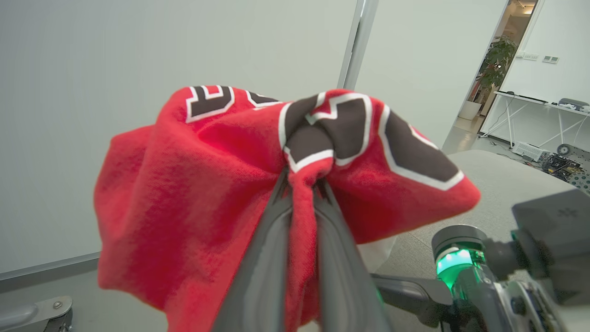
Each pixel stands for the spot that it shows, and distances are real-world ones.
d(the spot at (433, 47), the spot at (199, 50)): 91.1 cm
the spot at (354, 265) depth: 6.0 cm
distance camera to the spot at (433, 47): 90.2 cm
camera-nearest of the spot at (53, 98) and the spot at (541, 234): The spot at (541, 234)
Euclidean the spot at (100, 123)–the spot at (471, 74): 158.2 cm
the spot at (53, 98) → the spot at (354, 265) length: 54.9 cm
